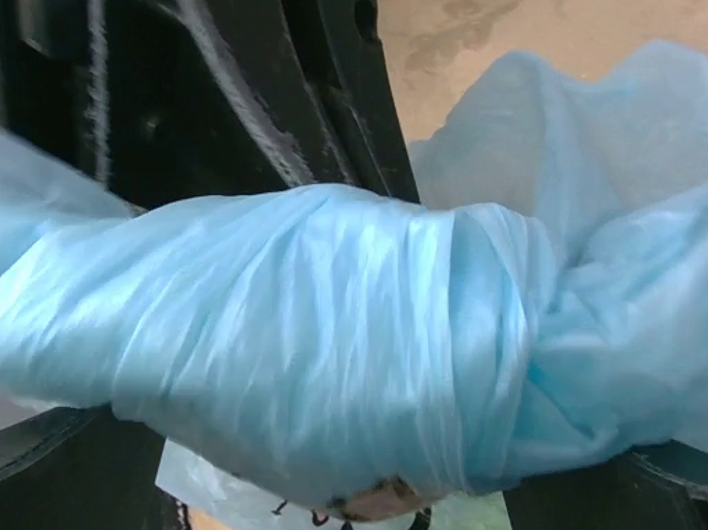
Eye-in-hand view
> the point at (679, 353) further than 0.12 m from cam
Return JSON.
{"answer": false}
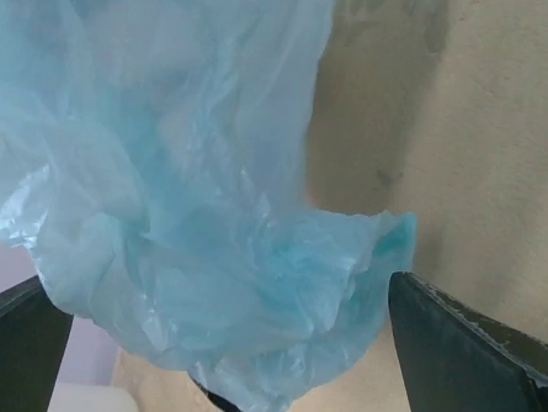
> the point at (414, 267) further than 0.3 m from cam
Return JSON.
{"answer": false}
